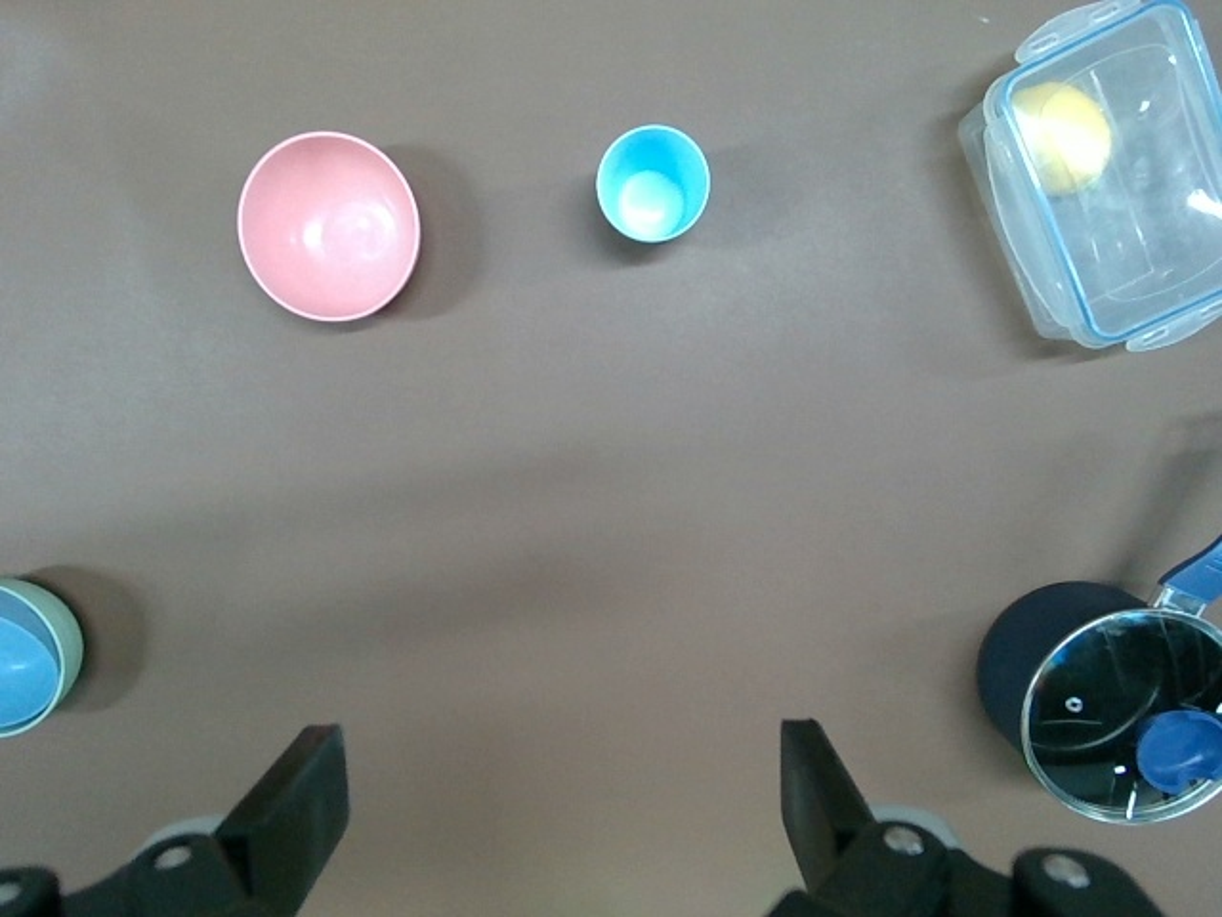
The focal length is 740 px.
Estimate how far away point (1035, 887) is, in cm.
9.3
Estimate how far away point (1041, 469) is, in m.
0.604
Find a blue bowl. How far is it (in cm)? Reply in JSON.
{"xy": [652, 182], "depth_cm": 57.1}
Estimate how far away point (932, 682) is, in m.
0.634
